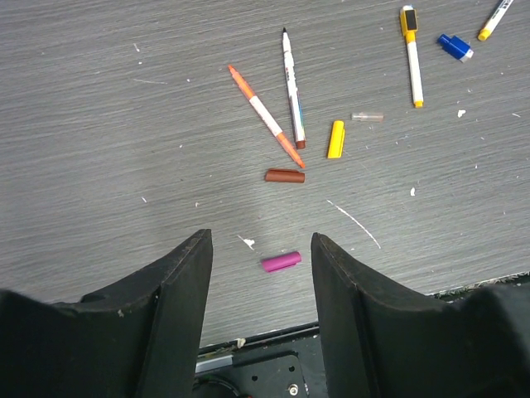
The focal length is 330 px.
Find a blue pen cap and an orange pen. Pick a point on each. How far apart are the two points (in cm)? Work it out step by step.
Blue pen cap: pixel (455, 46), depth ~ 35.3 cm
Orange pen: pixel (254, 101), depth ~ 34.8 cm
Gap across the image ~ 23.1 cm
Depth gap = 35.3 - 34.8 = 0.5 cm
Straight-line distance = sqrt(gap across the image**2 + depth gap**2) = sqrt(23.1**2 + 0.5**2) = 23.1 cm
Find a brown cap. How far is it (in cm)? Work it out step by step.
Location: (275, 174)
Opposite edges: (266, 174), (304, 176)
Apparent size = sqrt((304 - 266)**2 + (176 - 174)**2) = 38 px
True size ~ 4.0 cm
Distance = focal length * true size / apparent size = 330 * 4.0 / 38 = 34.7 cm
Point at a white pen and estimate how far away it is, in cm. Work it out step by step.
Location: (287, 55)
Opposite edges: (283, 29), (301, 149)
Apparent size = sqrt((301 - 283)**2 + (149 - 29)**2) = 121 px
True size ~ 13.4 cm
Distance = focal length * true size / apparent size = 330 * 13.4 / 121 = 36.5 cm
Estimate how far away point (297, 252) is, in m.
0.347
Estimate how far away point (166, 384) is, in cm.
8.2
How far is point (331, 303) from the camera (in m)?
0.100
